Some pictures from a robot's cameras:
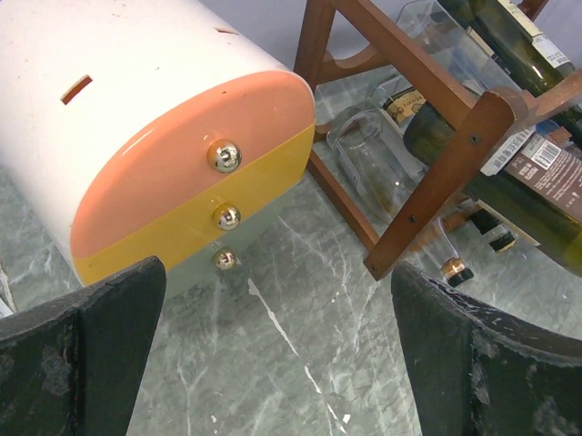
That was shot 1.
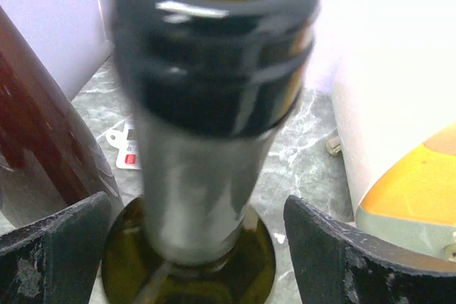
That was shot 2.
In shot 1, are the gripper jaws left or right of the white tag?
left
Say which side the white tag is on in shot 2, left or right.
left
